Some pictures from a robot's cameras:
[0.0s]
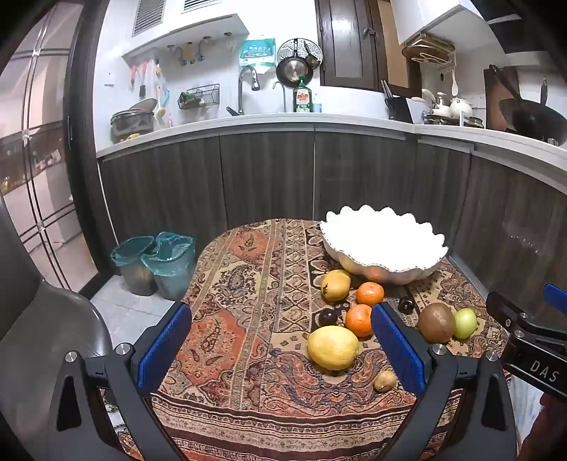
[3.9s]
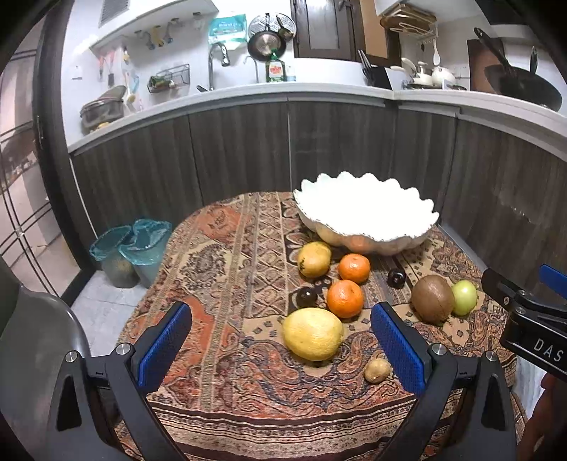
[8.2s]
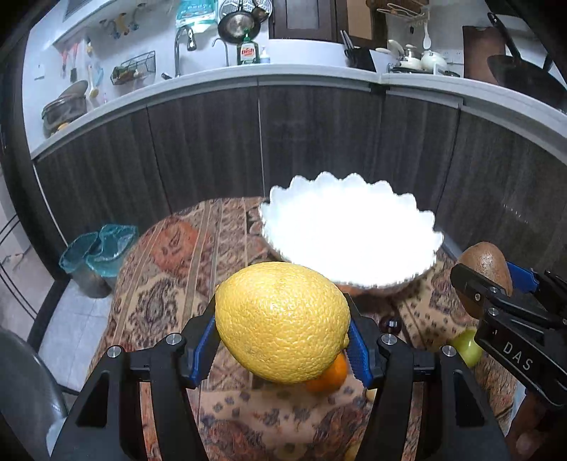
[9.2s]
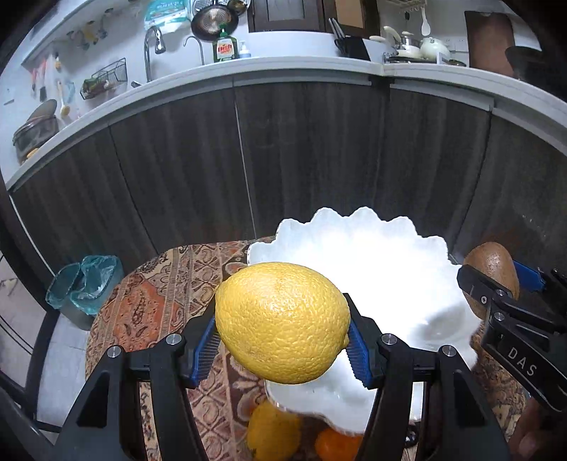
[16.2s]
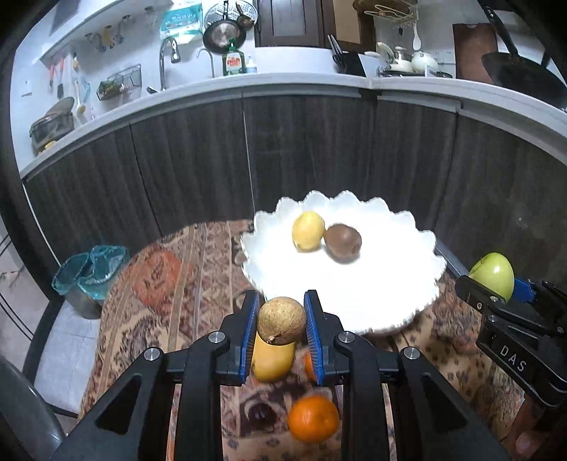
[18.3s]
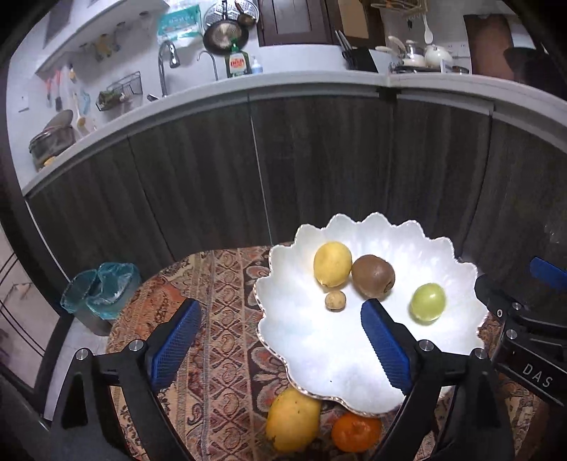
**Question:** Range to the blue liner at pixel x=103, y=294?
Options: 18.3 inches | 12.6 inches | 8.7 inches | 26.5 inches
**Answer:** 26.5 inches

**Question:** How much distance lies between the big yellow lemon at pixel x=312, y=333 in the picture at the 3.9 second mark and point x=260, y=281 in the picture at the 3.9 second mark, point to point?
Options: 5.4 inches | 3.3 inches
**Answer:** 5.4 inches

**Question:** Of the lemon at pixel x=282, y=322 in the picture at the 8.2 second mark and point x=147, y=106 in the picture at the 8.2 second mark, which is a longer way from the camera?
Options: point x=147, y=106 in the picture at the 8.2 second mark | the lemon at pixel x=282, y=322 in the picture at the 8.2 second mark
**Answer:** point x=147, y=106 in the picture at the 8.2 second mark

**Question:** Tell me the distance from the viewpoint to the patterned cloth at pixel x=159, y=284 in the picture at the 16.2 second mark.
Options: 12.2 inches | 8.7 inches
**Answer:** 12.2 inches

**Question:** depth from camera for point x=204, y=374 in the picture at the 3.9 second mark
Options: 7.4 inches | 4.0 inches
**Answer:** 7.4 inches

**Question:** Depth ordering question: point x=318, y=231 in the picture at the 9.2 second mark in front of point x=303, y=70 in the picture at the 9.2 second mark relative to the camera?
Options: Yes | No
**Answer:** Yes

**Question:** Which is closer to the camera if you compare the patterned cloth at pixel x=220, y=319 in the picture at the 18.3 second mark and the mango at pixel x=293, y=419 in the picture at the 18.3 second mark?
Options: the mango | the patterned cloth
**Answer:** the mango

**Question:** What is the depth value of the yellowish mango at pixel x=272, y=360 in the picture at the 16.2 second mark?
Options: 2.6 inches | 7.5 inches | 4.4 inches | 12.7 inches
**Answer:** 7.5 inches

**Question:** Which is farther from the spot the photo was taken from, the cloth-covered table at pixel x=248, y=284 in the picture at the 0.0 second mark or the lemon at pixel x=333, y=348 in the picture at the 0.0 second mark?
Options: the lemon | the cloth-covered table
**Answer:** the cloth-covered table

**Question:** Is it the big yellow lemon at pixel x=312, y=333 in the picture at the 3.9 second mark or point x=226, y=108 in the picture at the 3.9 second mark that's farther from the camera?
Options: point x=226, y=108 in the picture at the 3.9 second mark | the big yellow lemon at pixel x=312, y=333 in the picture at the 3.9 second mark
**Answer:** point x=226, y=108 in the picture at the 3.9 second mark

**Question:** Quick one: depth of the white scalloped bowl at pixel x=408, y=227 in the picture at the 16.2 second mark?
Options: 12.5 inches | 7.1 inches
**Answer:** 12.5 inches

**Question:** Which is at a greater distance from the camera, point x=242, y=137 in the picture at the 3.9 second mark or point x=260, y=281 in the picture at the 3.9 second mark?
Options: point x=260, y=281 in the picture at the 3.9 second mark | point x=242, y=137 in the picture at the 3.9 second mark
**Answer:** point x=242, y=137 in the picture at the 3.9 second mark

